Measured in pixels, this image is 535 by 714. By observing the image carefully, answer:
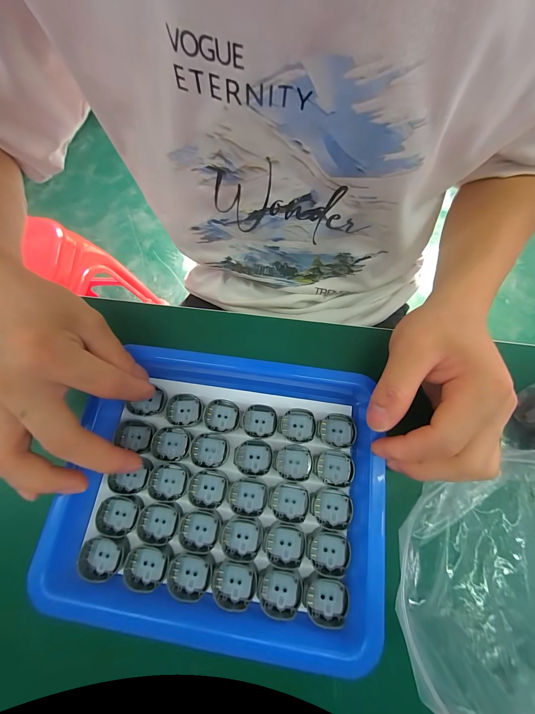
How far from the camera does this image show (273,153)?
7.93 inches

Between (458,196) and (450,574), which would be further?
(458,196)

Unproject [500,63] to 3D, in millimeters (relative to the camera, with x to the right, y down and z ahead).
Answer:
(117, -147, 136)

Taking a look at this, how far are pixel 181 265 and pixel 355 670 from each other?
120.2 centimetres

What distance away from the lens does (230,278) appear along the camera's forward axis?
365 mm

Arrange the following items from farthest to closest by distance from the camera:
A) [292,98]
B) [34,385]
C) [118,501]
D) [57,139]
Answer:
1. [57,139]
2. [118,501]
3. [292,98]
4. [34,385]

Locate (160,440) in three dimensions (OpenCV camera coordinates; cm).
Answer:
(-8.1, 6.4, 20.6)

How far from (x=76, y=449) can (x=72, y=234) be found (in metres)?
0.716

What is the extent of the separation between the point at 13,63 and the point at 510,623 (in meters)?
0.499

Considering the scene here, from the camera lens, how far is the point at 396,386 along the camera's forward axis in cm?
16.2

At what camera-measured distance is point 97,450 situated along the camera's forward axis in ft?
0.533

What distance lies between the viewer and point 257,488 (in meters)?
0.194

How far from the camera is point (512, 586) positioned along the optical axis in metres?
0.175

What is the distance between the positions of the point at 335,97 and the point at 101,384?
220 millimetres

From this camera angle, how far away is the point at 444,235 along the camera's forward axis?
0.884ft

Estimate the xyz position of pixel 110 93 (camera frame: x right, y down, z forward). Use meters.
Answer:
(-0.112, -0.188, 0.193)

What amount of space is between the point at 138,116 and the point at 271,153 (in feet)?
0.342

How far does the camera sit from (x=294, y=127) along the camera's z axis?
18.3cm

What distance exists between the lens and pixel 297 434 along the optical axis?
0.205 m

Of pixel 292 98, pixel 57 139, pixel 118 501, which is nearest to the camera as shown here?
pixel 292 98

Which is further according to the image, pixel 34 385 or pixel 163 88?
pixel 163 88

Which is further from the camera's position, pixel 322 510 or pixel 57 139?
pixel 57 139

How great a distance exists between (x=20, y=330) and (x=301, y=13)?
0.211 metres
